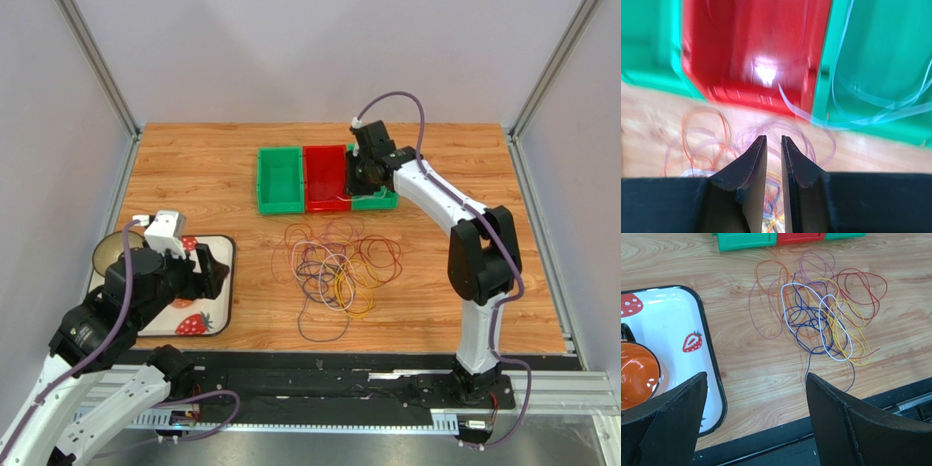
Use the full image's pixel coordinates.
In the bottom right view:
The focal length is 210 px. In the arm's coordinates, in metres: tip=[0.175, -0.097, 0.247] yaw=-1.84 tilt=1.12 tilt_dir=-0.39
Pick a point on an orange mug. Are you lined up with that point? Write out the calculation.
Orange mug: pixel (622, 376)
Spot straight below the gripper: (725, 391)
Gap right in the image ≈ -0.162 m
Gap up in the image ≈ 0.019 m
Image right, in the arm's axes = (cos(yaw), sin(yaw)) = (cos(-1.84), sin(-1.84)) = (-0.266, -0.964)
Image up, in the arm's axes = (-sin(yaw), cos(yaw)) = (0.964, -0.266)
Move = gap right × image right + gap up × image up = -0.162 × (-0.266, -0.964) + 0.019 × (0.964, -0.266) = (0.061, 0.151) m
Goal = tip + move = (0.175, -0.097) + (0.061, 0.151) = (0.236, 0.054) m
Distance to move = √(0.061² + 0.151²) = 0.163 m
Lined up (within 0.02 m)? 0.163 ≥ 0.02, so no
